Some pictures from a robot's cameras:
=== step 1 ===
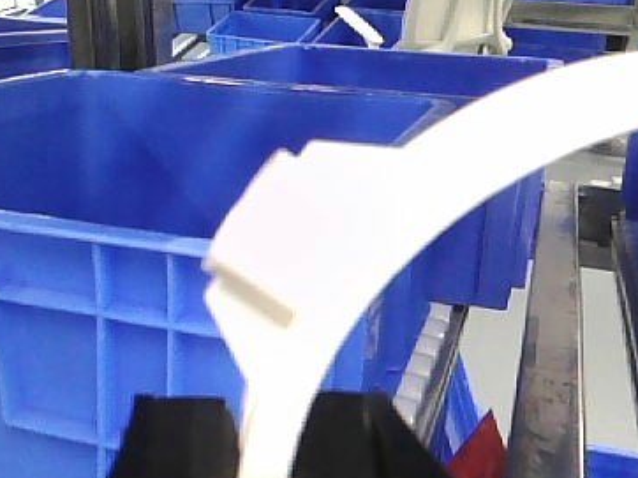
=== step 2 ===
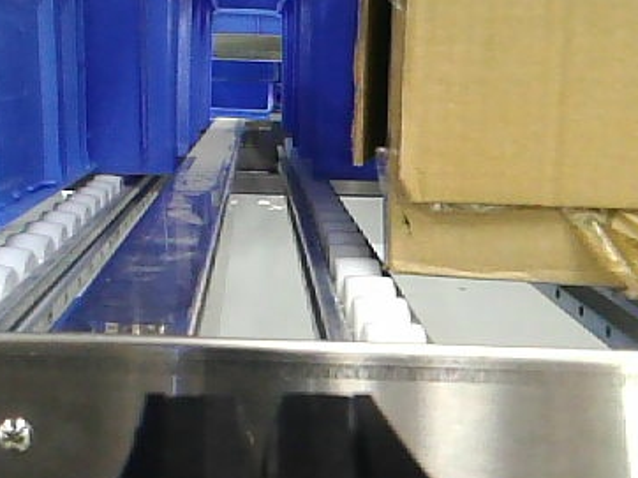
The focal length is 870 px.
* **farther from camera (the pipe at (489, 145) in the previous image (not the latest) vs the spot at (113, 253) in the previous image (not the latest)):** The spot at (113, 253) in the previous image (not the latest)
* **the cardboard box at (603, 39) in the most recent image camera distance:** 36.9 cm
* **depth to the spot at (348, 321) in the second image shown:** 36.1 cm
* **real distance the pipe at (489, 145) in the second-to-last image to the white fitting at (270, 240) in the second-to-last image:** 2.7 cm
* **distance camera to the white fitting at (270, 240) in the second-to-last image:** 10.3 cm
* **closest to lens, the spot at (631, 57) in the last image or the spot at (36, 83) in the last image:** The spot at (631, 57) in the last image
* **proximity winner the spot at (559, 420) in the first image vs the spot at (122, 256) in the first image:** The spot at (122, 256) in the first image
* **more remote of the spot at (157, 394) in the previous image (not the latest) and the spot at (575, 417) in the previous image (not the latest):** The spot at (575, 417) in the previous image (not the latest)
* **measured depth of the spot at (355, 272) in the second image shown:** 40.9 cm
